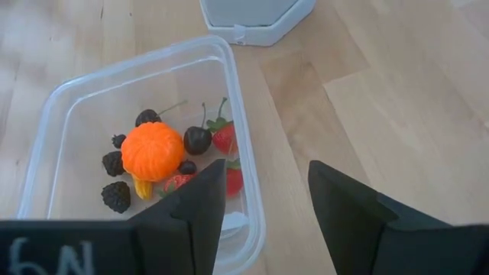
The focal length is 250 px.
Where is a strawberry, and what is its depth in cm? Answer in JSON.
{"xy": [233, 171], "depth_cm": 19.6}
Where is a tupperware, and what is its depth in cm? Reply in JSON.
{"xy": [186, 72], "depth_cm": 20.8}
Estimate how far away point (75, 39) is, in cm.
35.3
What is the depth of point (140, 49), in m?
0.31
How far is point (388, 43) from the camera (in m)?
0.23
